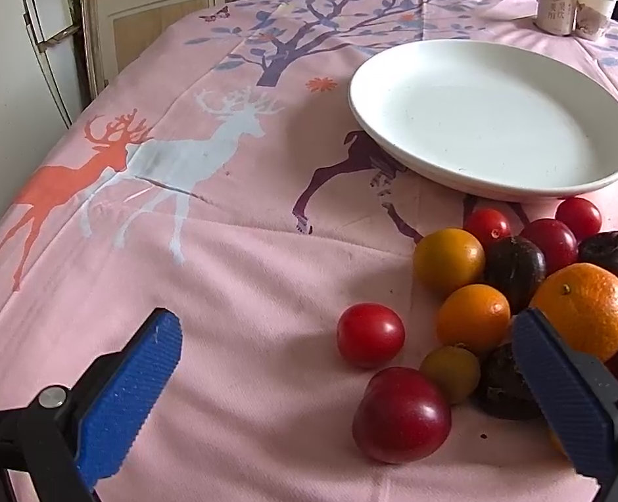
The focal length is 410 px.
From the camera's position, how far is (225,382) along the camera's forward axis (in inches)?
7.61

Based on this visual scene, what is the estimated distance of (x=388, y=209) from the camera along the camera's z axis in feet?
0.88

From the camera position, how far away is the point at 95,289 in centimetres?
23.6

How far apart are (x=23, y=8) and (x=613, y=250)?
159.8cm

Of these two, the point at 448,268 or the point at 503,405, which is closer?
the point at 503,405

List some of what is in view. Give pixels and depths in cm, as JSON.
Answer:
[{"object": "empty white plate", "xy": [490, 123], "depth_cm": 31.8}, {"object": "dark red plum", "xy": [402, 415], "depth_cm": 13.9}]

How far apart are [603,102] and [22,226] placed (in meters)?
0.54

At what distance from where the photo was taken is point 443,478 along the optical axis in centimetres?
14.2

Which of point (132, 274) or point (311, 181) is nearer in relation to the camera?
point (132, 274)

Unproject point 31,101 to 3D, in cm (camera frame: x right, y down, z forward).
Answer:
(-98.6, -47.5, 109.5)

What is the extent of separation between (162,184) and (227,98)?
13.9 cm

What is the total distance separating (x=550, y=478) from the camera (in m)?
0.13

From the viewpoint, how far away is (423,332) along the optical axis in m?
0.20

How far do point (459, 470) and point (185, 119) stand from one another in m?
0.37

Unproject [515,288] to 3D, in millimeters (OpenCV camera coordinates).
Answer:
(103, 21, 184)

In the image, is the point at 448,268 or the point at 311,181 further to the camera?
the point at 311,181

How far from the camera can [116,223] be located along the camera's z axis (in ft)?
0.91

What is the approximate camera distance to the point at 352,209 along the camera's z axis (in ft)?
0.89
